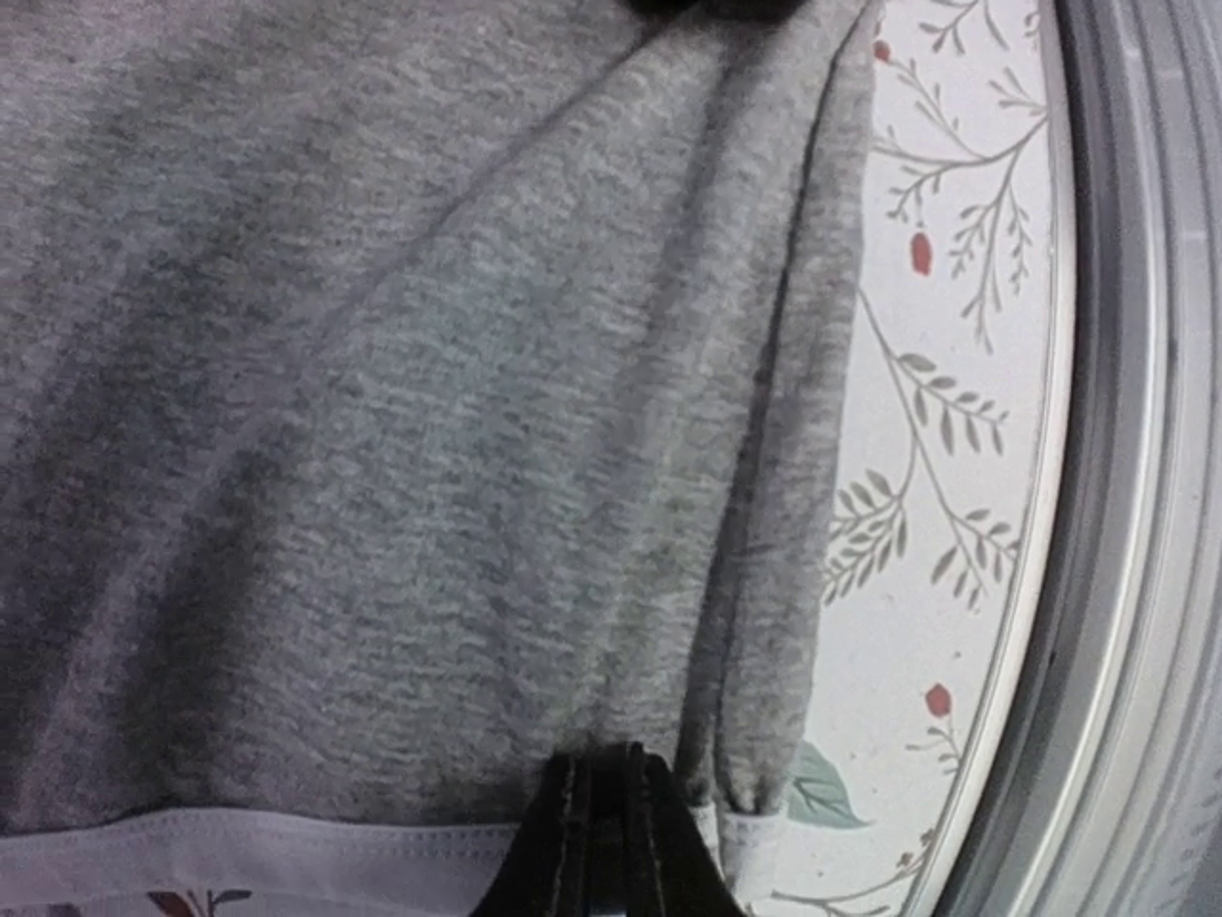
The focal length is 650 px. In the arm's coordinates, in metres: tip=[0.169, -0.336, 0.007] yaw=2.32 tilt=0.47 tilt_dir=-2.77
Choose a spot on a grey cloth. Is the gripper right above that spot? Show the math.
Grey cloth: at (426, 319)
Where the gripper would land: (607, 779)
Gap right in the image ≈ -0.027 m
Gap up in the image ≈ 0.070 m
Image right, in the arm's axes = (cos(yaw), sin(yaw)) = (cos(2.32), sin(2.32)) = (-0.681, 0.732)
Image up, in the arm's axes = (-sin(yaw), cos(yaw)) = (-0.732, -0.681)
Move = gap right × image right + gap up × image up = -0.027 × (-0.681, 0.732) + 0.070 × (-0.732, -0.681) = (-0.033, -0.067) m
New position = tip + move = (0.169, -0.336) + (-0.033, -0.067) = (0.136, -0.403) m
Length of the move = √((-0.033)² + (-0.067)²) = 0.075 m
Lined up (within 0.02 m)? 0.075 ≥ 0.02, so no
